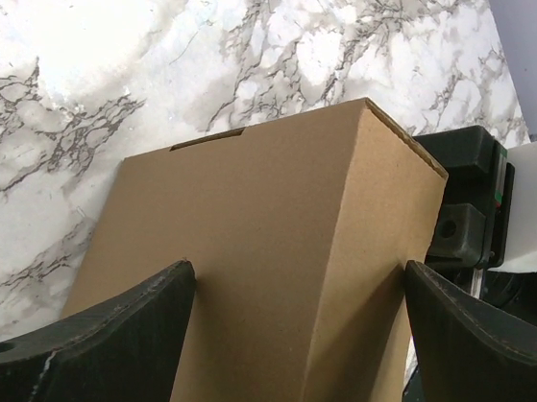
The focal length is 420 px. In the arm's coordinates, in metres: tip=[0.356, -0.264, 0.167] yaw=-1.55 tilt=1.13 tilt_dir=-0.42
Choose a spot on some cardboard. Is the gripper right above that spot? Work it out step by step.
Cardboard: pixel (292, 201)
Going straight down, the gripper lands at: (297, 270)
Gap right in the picture ≈ -0.011 m
Gap up in the picture ≈ 0.022 m
Picture right, in the arm's axes = (cos(yaw), sin(yaw)) = (cos(-1.55), sin(-1.55)) = (0.021, -1.000)
Picture up, in the arm's axes = (-sin(yaw), cos(yaw)) = (1.000, 0.021)
Move = gap right × picture right + gap up × picture up = -0.011 × (0.021, -1.000) + 0.022 × (1.000, 0.021) = (0.022, 0.011) m
Target = tip + move = (0.356, -0.264) + (0.022, 0.011) = (0.378, -0.253) m
Length of the move = √(0.022² + 0.011²) = 0.025 m
Lined up (within 0.02 m)? 0.025 ≥ 0.02, so no
